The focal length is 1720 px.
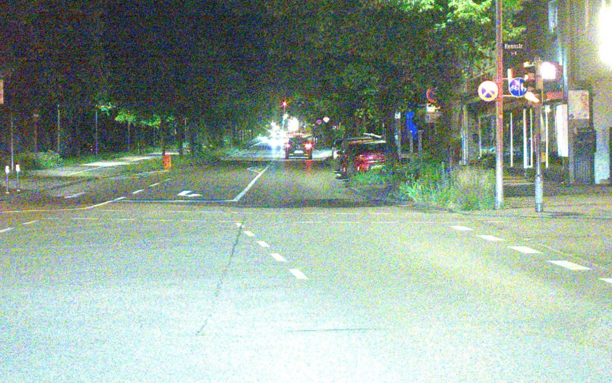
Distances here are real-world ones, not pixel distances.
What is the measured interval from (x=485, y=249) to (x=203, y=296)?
8457mm

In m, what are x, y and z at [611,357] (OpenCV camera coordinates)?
(2.16, 1.16, 12.29)

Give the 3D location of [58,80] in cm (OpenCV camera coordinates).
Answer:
(-961, -425, 6647)

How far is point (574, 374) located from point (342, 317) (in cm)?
352

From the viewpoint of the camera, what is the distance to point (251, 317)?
1463 cm

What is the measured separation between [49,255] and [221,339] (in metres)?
9.71

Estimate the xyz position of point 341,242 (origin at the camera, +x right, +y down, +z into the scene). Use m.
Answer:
(0.53, 0.77, 26.20)

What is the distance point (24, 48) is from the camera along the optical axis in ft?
196

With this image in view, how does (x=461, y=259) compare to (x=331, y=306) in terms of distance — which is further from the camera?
(x=461, y=259)

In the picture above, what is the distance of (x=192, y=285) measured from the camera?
58.3ft

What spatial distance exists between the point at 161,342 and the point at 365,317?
99.5 inches

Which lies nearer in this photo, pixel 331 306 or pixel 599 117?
pixel 331 306

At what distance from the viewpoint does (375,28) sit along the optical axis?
40.3 m

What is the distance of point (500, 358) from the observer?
481 inches

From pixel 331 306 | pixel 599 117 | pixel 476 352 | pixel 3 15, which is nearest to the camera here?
pixel 476 352

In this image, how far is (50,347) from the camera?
12365 millimetres

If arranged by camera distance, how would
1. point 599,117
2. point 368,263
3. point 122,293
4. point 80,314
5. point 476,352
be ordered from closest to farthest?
1. point 476,352
2. point 80,314
3. point 122,293
4. point 368,263
5. point 599,117

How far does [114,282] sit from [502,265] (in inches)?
217

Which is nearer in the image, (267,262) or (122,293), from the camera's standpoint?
(122,293)

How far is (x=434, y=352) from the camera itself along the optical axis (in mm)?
12480

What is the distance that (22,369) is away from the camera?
1135cm

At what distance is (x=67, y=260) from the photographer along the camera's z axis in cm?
2141

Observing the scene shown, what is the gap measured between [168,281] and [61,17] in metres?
50.4
